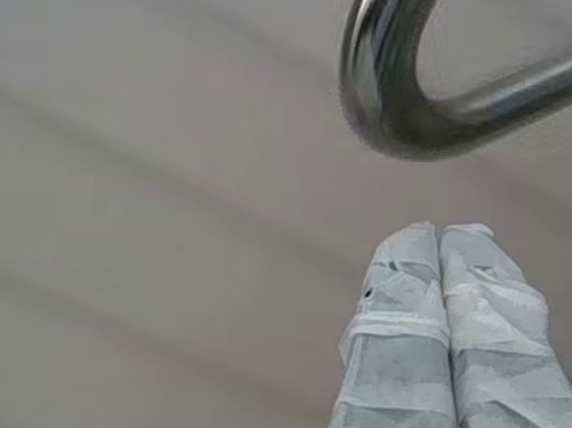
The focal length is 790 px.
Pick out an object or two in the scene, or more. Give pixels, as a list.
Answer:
- steel loop handle (395, 96)

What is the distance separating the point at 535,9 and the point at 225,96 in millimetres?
150

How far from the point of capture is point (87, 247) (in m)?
0.378

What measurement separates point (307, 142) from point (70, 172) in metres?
0.108

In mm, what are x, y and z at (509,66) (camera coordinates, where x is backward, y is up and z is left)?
(-377, 71, -108)

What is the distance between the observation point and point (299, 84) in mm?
371

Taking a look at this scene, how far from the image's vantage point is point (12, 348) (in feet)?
1.262

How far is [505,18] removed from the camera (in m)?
0.370

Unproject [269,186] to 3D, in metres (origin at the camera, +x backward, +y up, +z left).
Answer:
(-0.378, 0.012, 0.007)

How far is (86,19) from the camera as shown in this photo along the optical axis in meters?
0.361

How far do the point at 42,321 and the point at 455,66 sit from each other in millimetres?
230

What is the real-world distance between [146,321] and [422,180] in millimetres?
150

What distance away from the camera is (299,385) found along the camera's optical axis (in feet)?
1.306

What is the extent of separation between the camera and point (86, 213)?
37.6 centimetres

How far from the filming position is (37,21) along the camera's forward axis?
1.182 ft
